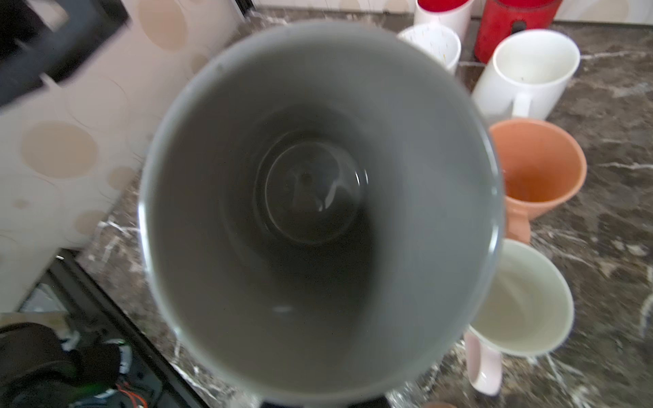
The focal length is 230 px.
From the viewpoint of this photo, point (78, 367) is 28.3 cm away.
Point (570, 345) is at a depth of 23.4 cm.
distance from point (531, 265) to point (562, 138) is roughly 12.3 cm
